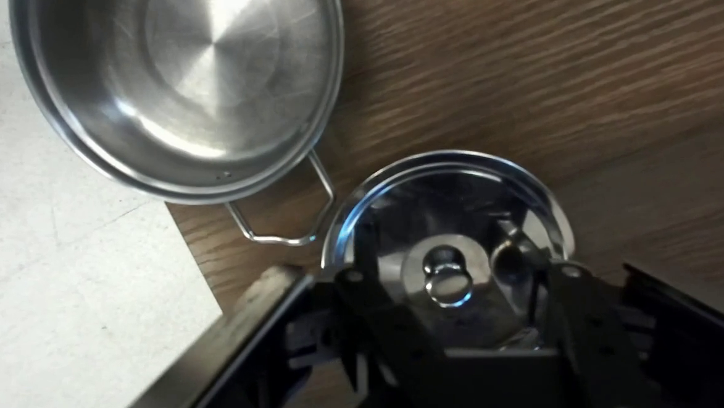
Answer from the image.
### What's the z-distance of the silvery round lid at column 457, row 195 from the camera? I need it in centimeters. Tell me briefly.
The silvery round lid at column 457, row 195 is at a depth of 16.3 centimeters.

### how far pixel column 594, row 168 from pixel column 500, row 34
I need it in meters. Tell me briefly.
Pixel column 594, row 168 and pixel column 500, row 34 sit about 0.059 meters from each other.

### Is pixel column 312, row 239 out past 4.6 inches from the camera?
Yes

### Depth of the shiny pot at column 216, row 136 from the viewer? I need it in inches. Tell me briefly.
The distance from the camera to the shiny pot at column 216, row 136 is 6.6 inches.

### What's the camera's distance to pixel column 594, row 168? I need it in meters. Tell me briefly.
The camera sees pixel column 594, row 168 at a depth of 0.162 meters.

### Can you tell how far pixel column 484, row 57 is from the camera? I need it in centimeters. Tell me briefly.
The range from the camera to pixel column 484, row 57 is 15.4 centimeters.

